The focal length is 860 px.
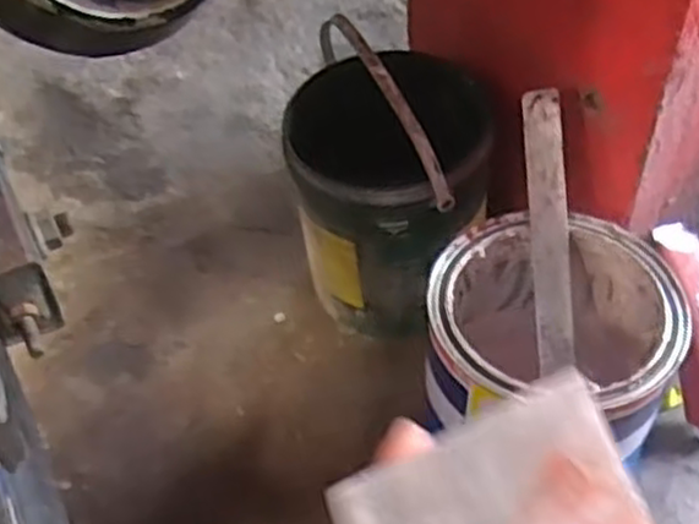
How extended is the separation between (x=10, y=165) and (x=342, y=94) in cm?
46.6

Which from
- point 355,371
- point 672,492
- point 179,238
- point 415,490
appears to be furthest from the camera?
point 179,238

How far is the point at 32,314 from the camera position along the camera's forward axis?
0.413 m

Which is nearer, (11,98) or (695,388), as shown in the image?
(695,388)

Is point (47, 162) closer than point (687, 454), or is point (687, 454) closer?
point (687, 454)

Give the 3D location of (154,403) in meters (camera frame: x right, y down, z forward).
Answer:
(-0.178, 0.129, 0.784)

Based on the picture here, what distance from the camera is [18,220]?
1.413 feet

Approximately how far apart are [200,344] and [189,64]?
0.436m

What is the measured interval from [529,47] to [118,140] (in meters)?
0.553

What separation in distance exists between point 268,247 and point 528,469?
0.617 metres

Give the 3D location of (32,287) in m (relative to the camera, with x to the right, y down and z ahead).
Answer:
(-0.153, 0.012, 0.411)

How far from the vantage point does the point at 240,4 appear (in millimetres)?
1184

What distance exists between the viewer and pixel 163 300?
0.863m

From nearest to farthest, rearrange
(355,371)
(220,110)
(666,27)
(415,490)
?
(415,490)
(666,27)
(355,371)
(220,110)

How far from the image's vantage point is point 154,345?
0.828m

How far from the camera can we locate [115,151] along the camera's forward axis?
1015 mm

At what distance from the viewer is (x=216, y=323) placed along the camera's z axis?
2.760ft

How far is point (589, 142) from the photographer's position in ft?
2.138

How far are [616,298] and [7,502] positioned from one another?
46.4 centimetres

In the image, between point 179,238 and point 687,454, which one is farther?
point 179,238

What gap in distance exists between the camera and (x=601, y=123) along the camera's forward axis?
2.068 feet

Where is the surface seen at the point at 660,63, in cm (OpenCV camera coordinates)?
(20.0, -12.8, 55.6)

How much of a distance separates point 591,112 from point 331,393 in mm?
329
